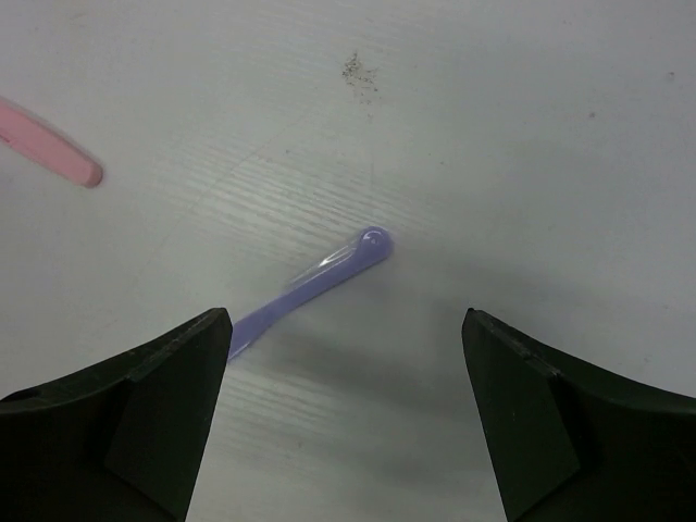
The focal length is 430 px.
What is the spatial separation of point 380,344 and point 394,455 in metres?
0.051

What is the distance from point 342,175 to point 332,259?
0.124 feet

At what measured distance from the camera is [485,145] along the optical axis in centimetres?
19.1

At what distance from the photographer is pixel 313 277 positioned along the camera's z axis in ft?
0.633

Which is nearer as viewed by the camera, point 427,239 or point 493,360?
point 493,360

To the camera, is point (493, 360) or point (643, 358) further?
point (643, 358)

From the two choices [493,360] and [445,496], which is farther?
[445,496]

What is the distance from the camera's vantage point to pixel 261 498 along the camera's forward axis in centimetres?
19.4

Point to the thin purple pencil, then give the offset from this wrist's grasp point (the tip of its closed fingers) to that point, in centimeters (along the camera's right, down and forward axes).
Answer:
(315, 284), offset (-1.3, -1.0, 4.4)

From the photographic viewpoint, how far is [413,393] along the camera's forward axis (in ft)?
0.632

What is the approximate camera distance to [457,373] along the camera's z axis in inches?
7.56

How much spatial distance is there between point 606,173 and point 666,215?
0.033 meters

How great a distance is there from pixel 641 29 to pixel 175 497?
252mm

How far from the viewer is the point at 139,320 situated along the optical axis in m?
0.195

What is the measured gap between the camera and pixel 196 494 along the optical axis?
0.195 metres

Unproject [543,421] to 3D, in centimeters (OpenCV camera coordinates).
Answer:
(4.1, 3.4, 8.8)

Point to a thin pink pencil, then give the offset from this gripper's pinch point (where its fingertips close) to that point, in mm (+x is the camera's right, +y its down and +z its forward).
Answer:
(44, 147), offset (-138, -72, 46)

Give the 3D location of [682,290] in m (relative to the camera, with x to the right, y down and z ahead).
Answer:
(0.151, 0.014, 0.190)

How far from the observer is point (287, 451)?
0.636 ft
